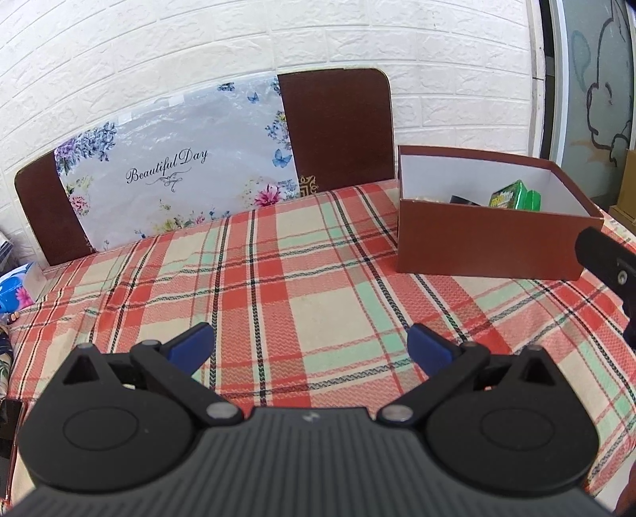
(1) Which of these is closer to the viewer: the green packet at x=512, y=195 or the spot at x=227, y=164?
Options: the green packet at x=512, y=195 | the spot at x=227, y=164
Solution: the green packet at x=512, y=195
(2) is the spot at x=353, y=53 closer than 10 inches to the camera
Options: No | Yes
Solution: No
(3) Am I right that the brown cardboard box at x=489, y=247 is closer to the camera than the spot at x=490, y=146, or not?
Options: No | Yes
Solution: Yes
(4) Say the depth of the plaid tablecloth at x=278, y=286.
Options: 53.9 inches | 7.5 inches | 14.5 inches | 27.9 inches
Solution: 14.5 inches
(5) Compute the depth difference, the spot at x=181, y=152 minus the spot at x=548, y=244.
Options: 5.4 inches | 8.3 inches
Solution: 8.3 inches
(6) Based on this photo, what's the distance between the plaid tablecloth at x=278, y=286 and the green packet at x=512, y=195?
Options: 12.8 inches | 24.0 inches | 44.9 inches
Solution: 12.8 inches
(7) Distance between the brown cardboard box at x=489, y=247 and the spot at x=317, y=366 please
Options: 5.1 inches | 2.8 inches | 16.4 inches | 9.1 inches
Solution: 9.1 inches
